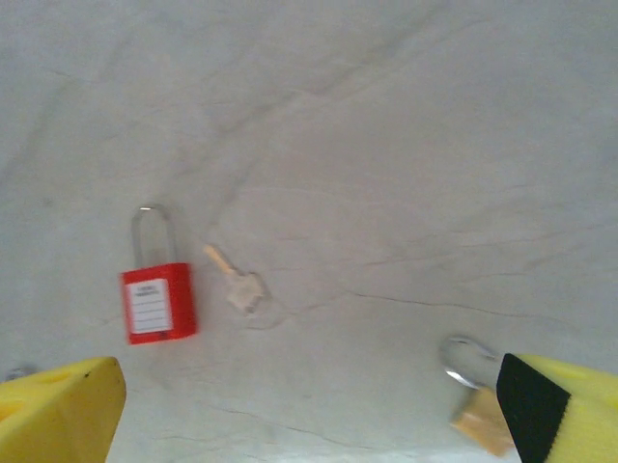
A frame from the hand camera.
1. Given the gripper's current pointing direction, how far ahead of the fingertips is the brass padlock at (x=479, y=419)?
54 millimeters
2. is it lined up with the red padlock at (x=157, y=293) within 40 millimeters or not
Write 1 for yes and 0 for no.
0
3. what in-plane offset gets the end effector aligned with the brass padlock at (x=479, y=419) in the wrist cam view
81 millimeters to the right, 86 millimeters down
4. how far in front of the tool tip is the red padlock at (x=157, y=293), along the approach
117 millimeters
